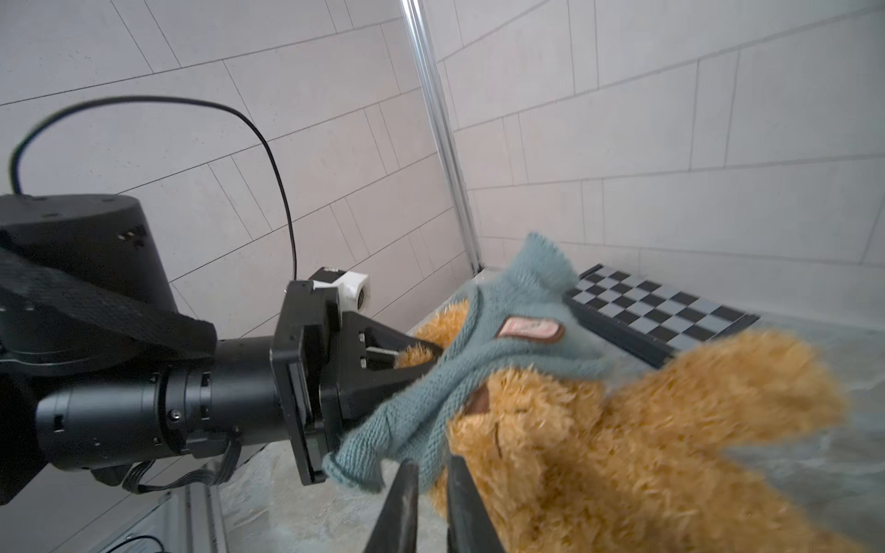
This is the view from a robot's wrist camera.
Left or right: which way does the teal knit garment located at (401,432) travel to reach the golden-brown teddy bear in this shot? right
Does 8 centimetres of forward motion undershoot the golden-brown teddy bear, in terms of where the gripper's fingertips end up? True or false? false
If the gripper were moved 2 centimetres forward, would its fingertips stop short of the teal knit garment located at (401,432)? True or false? true
